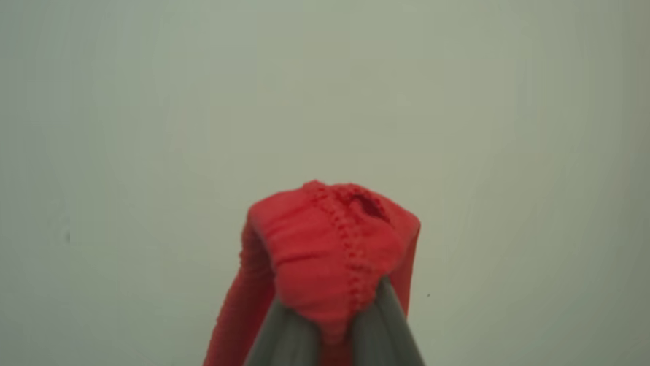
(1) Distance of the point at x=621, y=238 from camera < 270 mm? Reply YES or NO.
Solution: NO
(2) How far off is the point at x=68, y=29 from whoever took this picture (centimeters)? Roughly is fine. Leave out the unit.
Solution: 48
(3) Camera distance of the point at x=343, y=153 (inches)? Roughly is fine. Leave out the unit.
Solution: 19
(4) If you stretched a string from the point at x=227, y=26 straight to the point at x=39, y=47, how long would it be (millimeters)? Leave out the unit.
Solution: 248
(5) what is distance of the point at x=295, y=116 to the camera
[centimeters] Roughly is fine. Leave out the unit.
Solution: 48
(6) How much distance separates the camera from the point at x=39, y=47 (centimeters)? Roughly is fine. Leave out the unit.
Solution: 48
